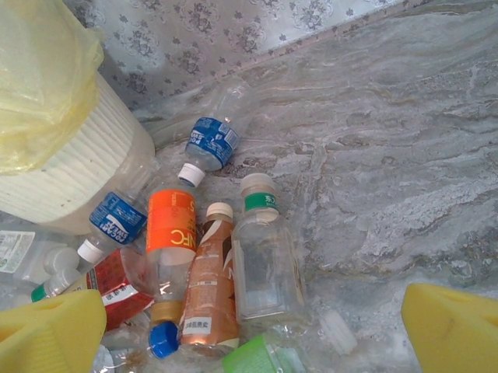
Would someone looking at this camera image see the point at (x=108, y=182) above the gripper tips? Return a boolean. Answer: True
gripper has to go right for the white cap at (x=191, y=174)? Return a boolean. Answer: False
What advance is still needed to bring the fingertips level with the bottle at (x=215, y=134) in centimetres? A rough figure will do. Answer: 32
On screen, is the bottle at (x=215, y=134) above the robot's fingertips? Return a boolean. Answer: True
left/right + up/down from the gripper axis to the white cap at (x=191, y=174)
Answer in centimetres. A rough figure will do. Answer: left: 8, down: 8
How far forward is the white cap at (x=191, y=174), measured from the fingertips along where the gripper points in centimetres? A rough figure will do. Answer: 30
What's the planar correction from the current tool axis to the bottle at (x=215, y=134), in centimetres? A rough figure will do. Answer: left: 5, down: 4
